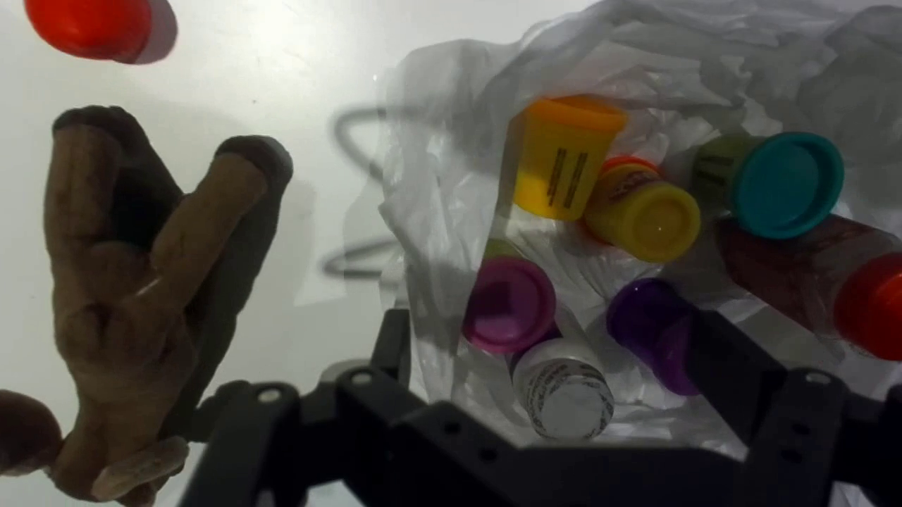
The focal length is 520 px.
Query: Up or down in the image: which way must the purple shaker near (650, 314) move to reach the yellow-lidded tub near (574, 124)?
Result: up
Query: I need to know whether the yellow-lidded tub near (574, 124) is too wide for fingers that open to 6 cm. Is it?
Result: no
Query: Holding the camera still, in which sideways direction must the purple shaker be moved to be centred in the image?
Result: left
